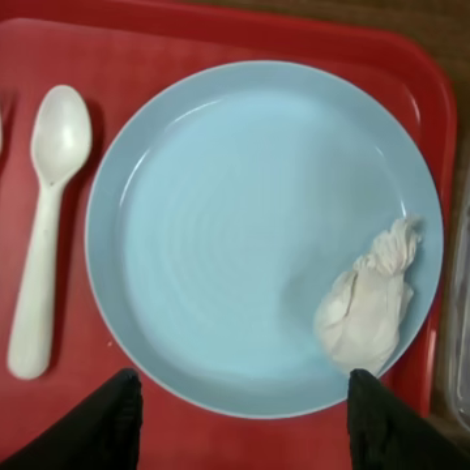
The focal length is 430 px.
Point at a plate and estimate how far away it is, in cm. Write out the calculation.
Location: (264, 169)
Edges: (86, 239), (441, 239)
Apparent size = 441 - 86 = 355 px
True size ≈ 18.9 cm
Distance from the camera = focal length × true size / apparent size = 430 × 18.9 / 355 = 22.9 cm
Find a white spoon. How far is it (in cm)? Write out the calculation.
Location: (60, 142)
Edges: (35, 376), (67, 87)
Apparent size = √((67 - 35)² + (376 - 87)²) = 291 px
True size ≈ 16.1 cm
Distance from the camera = focal length × true size / apparent size = 430 × 16.1 / 291 = 23.8 cm
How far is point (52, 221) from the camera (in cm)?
23.3
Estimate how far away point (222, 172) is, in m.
0.240
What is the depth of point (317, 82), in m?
0.231
